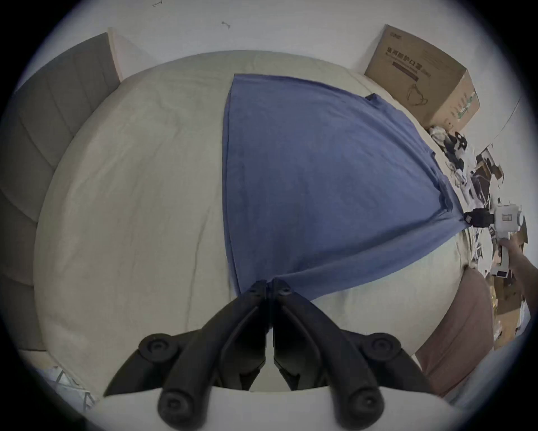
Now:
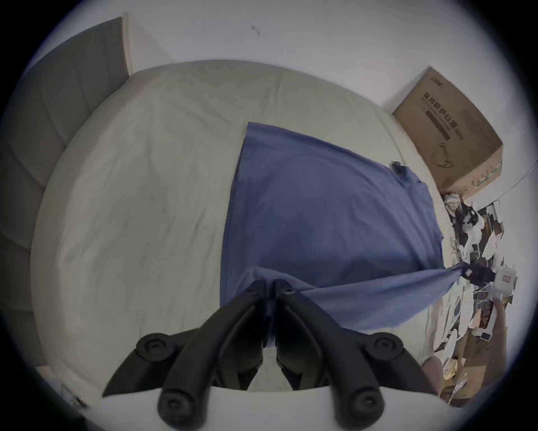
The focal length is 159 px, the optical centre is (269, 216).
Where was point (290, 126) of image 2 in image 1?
[268, 76]
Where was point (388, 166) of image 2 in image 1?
[362, 96]
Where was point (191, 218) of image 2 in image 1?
[202, 118]
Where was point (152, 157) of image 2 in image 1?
[164, 103]
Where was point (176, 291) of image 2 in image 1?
[188, 158]
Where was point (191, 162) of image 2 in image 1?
[197, 97]
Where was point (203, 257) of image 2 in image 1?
[213, 133]
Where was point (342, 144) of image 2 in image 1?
[314, 82]
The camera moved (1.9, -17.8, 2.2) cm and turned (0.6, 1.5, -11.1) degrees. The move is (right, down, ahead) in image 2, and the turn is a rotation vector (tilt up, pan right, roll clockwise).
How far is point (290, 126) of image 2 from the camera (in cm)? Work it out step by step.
In image 1: (268, 76)
Lens distortion: too large to triangulate
Depth by eye: about 30.8 cm
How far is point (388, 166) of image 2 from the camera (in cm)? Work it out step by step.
In image 1: (362, 96)
Lens distortion: too large to triangulate
Depth by eye: about 35.7 cm
